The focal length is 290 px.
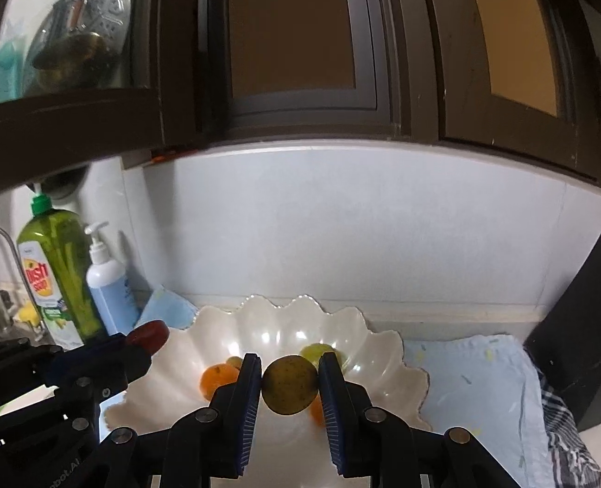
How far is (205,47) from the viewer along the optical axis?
1.288 ft

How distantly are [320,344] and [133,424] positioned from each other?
207mm

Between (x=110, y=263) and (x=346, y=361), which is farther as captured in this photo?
(x=110, y=263)

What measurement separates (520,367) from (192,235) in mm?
447

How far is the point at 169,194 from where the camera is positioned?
33.4cm

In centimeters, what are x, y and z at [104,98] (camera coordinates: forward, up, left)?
(20.6, 15.2, 18.7)

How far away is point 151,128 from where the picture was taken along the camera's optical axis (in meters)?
0.273

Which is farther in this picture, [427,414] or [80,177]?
[80,177]

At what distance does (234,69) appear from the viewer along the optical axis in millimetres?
414

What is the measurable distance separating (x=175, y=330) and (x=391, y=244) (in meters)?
0.270

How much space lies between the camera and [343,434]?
6.4 cm

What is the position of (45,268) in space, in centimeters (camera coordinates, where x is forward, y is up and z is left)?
(26.8, -1.8, 33.9)

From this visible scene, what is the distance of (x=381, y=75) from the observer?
1.244 feet

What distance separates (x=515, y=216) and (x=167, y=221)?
44.8 centimetres

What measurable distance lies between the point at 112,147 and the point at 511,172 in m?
0.436

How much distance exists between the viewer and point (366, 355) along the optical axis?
0.922ft

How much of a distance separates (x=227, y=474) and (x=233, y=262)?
31.3cm

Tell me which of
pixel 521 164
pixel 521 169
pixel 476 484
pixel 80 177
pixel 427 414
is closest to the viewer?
pixel 476 484

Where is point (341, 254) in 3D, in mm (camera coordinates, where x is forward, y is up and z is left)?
(336, -12, -49)

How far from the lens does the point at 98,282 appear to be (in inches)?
12.27

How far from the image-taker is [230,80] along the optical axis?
1.375 feet

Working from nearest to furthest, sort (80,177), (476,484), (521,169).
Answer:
(476,484)
(521,169)
(80,177)
